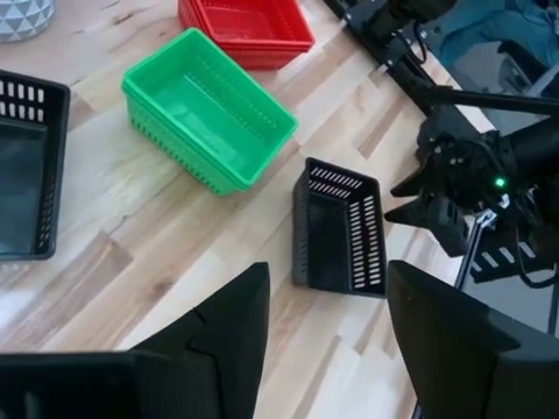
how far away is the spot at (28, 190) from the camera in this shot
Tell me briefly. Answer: From the lens, the spot at (28, 190) is about 33.6 centimeters away.
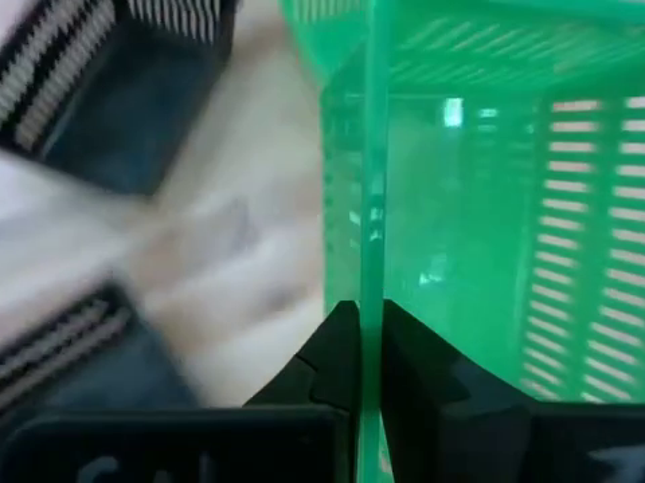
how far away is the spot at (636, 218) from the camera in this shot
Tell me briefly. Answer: From the lens, the spot at (636, 218) is about 14.2 centimeters away.
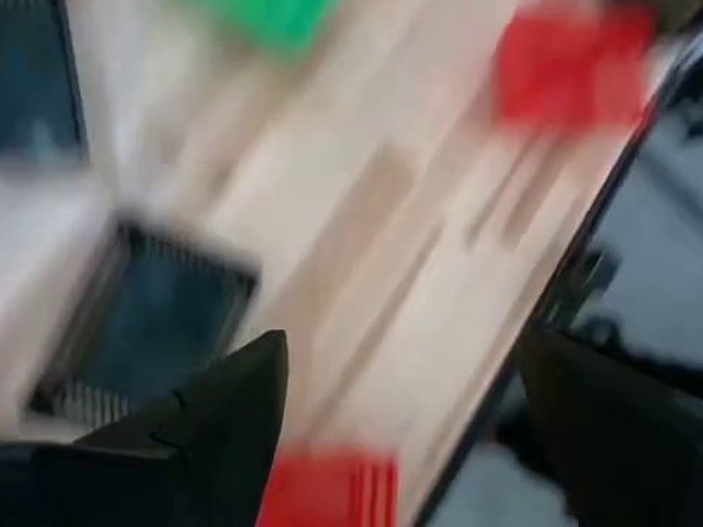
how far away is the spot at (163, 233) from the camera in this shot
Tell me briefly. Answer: From the lens, the spot at (163, 233) is about 39.5 centimeters away.
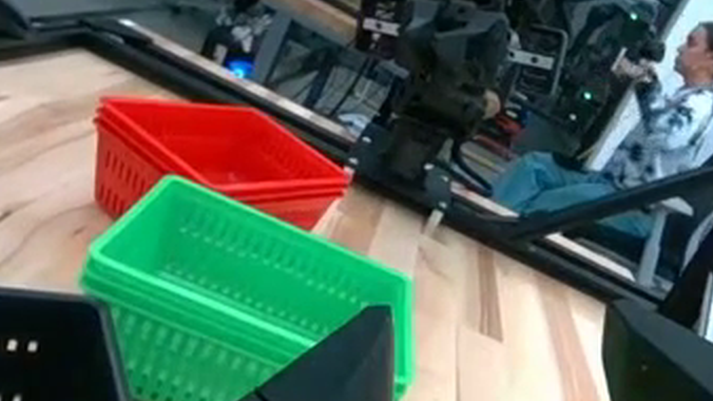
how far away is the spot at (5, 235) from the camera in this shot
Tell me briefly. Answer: From the lens, the spot at (5, 235) is about 41.3 centimeters away.
